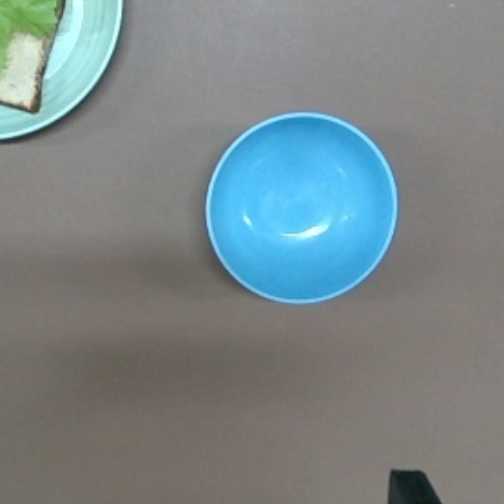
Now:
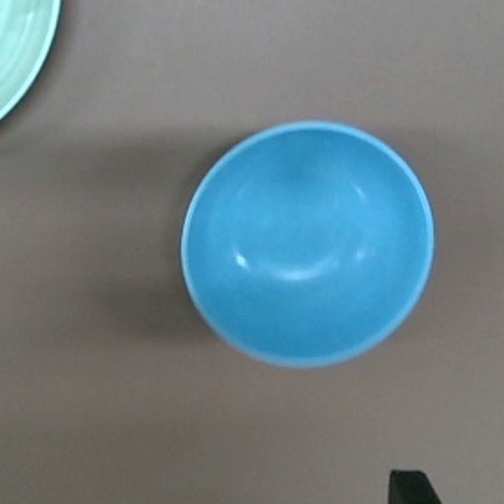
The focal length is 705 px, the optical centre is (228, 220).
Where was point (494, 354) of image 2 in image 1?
[450, 311]
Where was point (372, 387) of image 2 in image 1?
[353, 337]
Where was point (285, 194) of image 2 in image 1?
[284, 174]
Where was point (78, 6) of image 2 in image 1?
[131, 29]
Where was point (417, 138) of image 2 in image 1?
[386, 135]
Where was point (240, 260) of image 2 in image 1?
[248, 221]
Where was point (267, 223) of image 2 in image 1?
[270, 197]
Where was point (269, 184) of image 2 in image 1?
[272, 165]
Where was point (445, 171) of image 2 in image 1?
[407, 161]
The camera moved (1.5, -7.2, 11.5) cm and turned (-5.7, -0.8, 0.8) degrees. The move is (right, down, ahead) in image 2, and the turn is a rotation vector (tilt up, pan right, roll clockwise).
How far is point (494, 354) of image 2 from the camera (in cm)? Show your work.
Same point in image 1: (450, 311)
Lens distortion: small
Corrected for the turn = (450, 311) rotated by (5.7, 0.8, -0.8) degrees = (460, 237)
Shift in y = 237 - 354 = -117 px
Pixels from centre = 237 - 220 = 17 px
Depth = (focal length * move down - pixels from centre * move ahead) / shift = (705 * (-7.2) - 17 * 11.5) / (-117) = (-5076 - 195.5) / (-117) = -5271.5 / (-117) = 45.1 cm
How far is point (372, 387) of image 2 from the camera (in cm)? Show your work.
Same point in image 1: (353, 337)
Lens distortion: small
Corrected for the turn = (353, 337) rotated by (5.7, 0.8, -0.8) degrees = (363, 264)
Shift in y = 264 - 387 = -123 px
Pixels from centre = 264 - 220 = 44 px
Depth = (focal length * move down - pixels from centre * move ahead) / shift = (705 * (-7.2) - 44 * 11.5) / (-123) = (-5076 - 506) / (-123) = -5582 / (-123) = 45.4 cm
